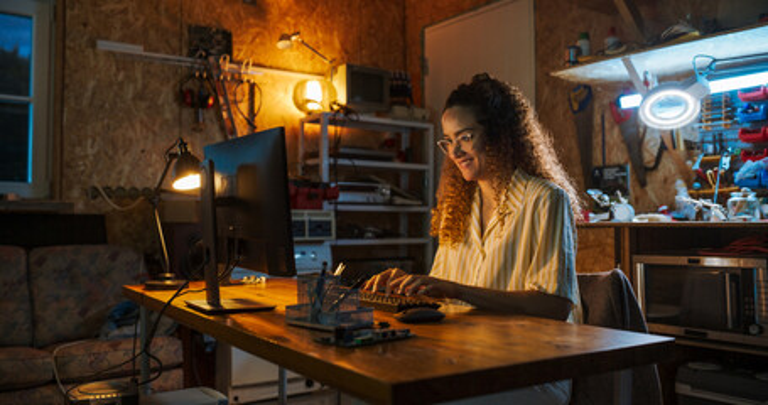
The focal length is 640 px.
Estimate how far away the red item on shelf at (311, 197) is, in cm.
388.7
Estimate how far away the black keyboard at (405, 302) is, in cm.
146.6
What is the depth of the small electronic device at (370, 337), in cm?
107.4
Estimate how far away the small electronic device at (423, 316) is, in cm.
129.3
